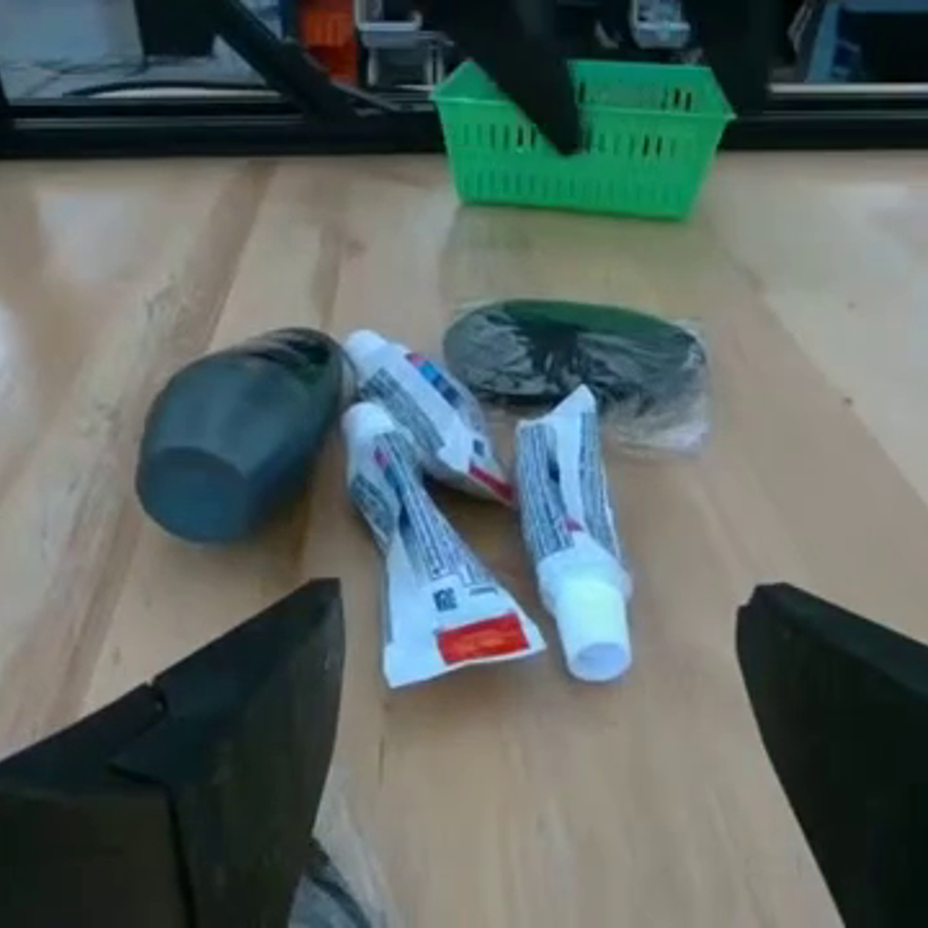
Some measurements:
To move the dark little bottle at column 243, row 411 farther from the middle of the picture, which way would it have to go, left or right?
left
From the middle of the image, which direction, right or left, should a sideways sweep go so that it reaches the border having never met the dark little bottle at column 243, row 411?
right
